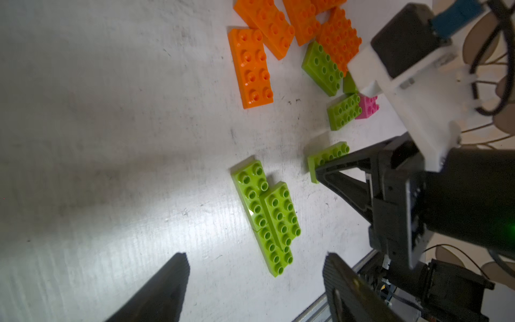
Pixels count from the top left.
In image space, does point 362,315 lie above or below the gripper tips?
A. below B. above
A
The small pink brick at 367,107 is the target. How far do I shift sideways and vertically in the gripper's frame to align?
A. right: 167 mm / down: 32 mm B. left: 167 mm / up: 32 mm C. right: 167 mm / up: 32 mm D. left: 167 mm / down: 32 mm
C
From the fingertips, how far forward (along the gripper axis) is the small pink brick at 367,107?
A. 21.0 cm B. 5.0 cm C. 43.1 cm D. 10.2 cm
A
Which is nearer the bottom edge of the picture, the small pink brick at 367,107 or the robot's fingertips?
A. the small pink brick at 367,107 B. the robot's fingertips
B
